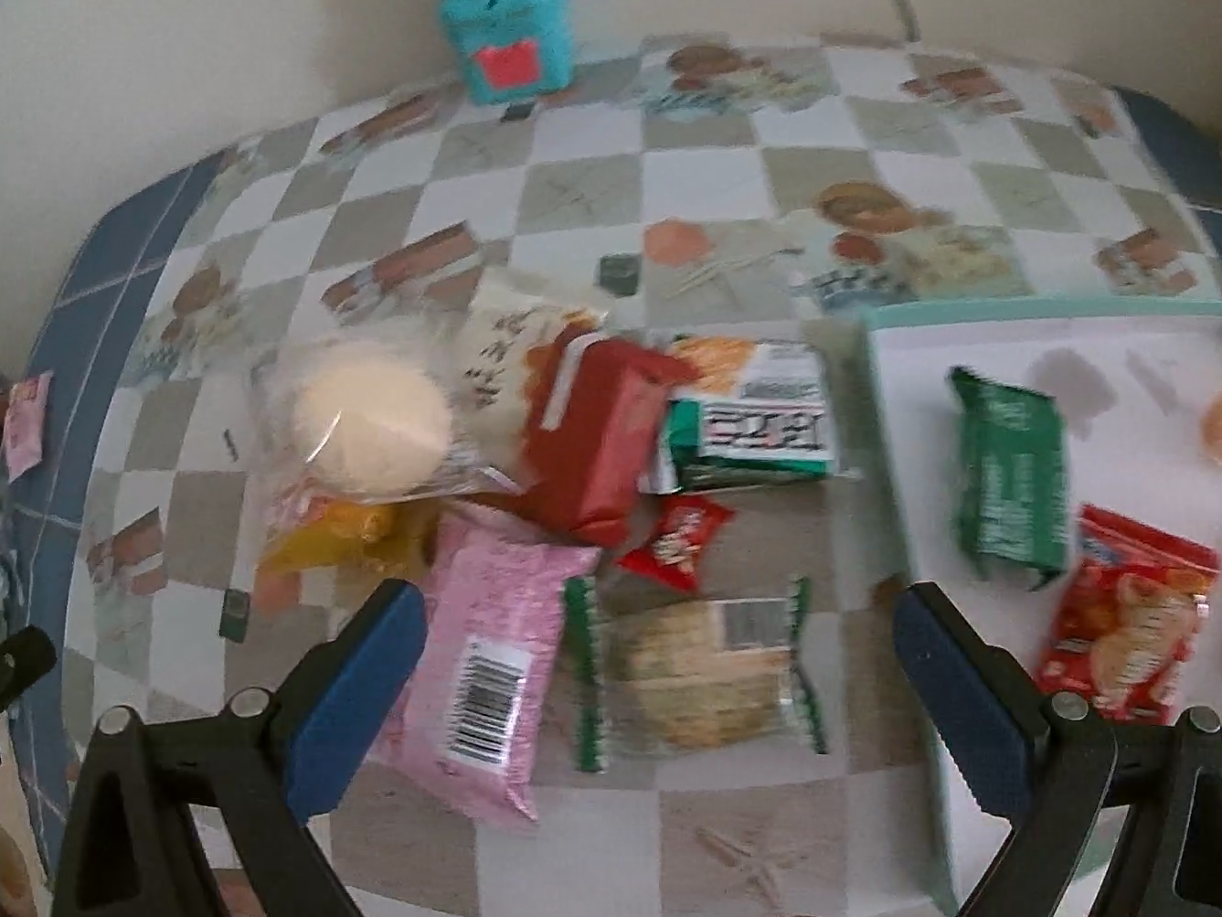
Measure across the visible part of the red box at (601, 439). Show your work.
Physical size ≈ 4.6 cm
Endpoints: (529, 409), (651, 461)
Size in pixels = √((651 - 529)² + (461 - 409)²) = 133 px
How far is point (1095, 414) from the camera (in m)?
0.199
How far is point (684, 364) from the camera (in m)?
0.191
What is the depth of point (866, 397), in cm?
21.4
